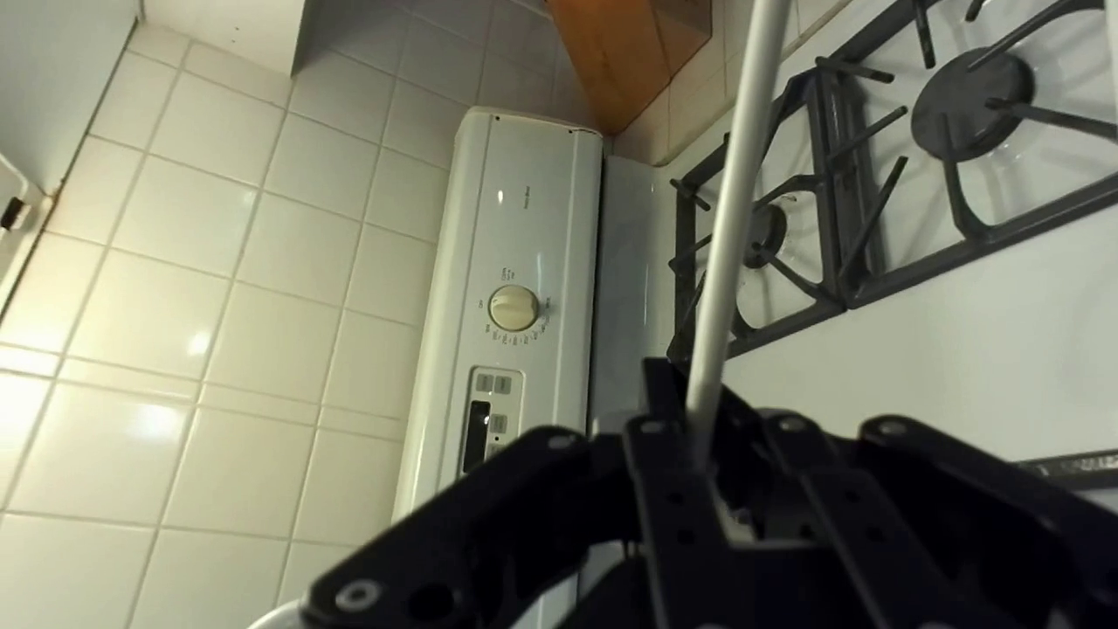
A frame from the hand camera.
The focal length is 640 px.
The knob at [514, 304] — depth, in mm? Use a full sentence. From the lens, the knob at [514, 304] is about 671 millimetres away.
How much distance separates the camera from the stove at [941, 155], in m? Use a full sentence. Relative to the camera, the stove at [941, 155] sits at a depth of 0.469 metres.
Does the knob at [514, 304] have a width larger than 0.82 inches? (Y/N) Y
